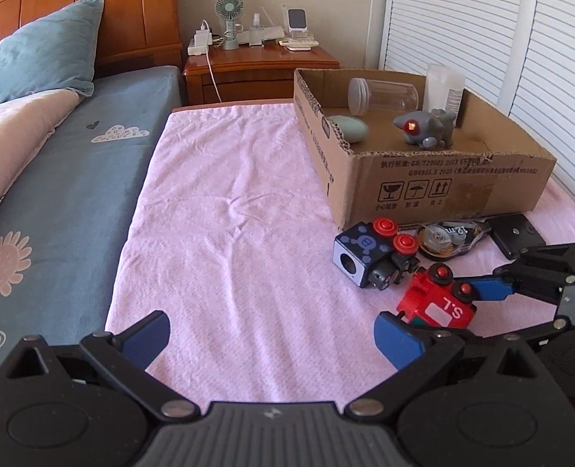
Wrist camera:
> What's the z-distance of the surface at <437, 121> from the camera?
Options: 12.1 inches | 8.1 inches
12.1 inches
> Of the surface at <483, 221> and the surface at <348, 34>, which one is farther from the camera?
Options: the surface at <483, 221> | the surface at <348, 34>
the surface at <348, 34>
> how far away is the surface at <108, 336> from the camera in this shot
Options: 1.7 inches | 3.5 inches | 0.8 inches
3.5 inches
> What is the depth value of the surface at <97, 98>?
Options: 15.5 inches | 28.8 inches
28.8 inches
